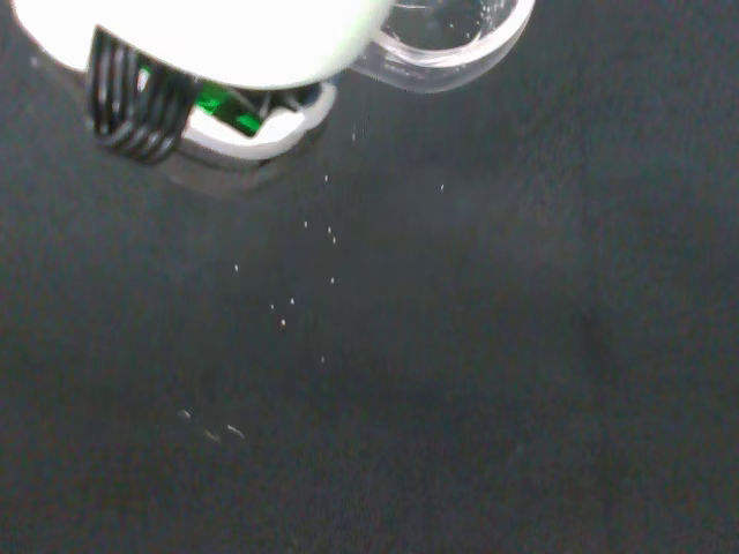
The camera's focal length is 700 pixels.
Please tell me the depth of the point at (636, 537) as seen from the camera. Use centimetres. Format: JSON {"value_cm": 18}
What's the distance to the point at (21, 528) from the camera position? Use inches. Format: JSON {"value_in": 7}
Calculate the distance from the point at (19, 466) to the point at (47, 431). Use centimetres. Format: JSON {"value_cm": 1}
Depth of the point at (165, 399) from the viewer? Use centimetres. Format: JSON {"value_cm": 19}
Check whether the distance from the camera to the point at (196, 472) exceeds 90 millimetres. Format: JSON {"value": true}
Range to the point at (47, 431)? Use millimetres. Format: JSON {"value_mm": 193}
